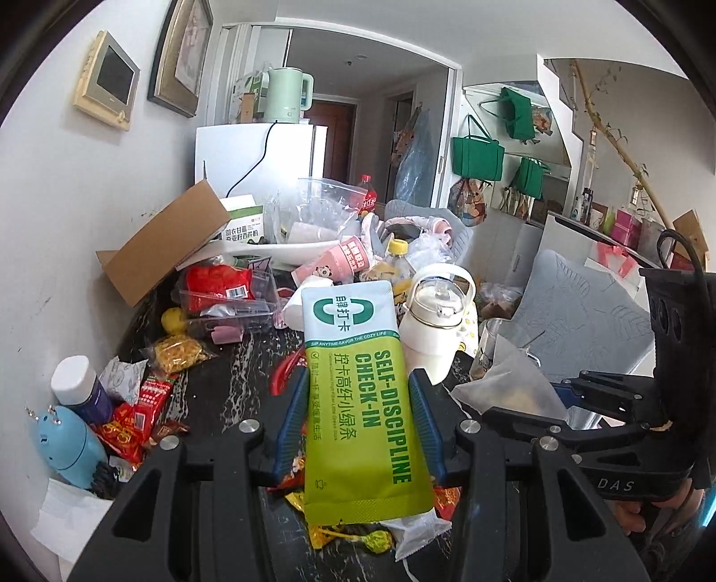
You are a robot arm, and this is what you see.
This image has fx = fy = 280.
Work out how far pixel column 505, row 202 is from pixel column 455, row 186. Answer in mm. 641 mm or so.
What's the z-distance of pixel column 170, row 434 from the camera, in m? About 0.260 m from the camera.
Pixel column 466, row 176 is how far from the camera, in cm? Estimated at 177.6 cm.
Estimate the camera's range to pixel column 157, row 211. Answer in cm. Estimated at 64.4 cm.
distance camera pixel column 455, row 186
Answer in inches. Somewhere near 75.4 in.
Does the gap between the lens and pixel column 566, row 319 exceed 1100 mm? No
